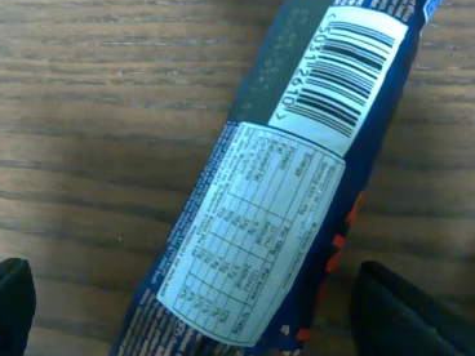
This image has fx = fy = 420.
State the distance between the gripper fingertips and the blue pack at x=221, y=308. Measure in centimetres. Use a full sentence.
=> The blue pack at x=221, y=308 is located 1.8 centimeters from the end effector's fingertips.
